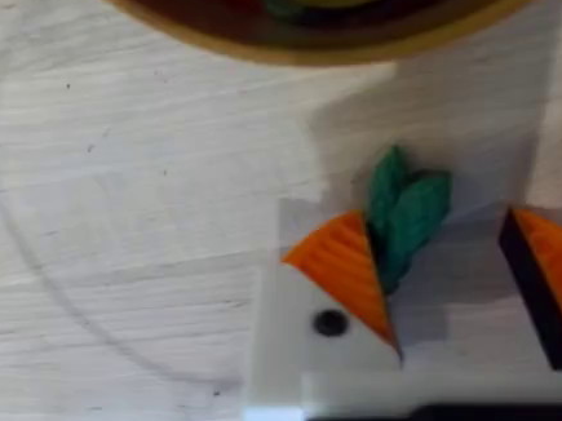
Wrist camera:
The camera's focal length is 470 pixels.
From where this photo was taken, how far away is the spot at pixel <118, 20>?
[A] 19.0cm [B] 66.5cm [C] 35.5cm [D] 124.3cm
A
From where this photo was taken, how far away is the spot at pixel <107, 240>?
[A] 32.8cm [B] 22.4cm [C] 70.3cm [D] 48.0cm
B
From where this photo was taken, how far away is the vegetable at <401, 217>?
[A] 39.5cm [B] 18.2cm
B
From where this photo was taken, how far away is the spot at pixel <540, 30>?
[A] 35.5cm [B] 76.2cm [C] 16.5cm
C
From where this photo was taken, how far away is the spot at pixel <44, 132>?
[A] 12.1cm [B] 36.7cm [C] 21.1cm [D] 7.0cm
C
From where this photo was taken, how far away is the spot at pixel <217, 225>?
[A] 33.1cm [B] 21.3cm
B
